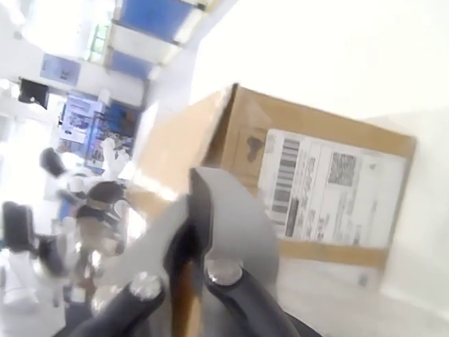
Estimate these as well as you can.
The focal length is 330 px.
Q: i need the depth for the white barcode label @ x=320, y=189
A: 9 in
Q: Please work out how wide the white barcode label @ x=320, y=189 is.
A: 3 in
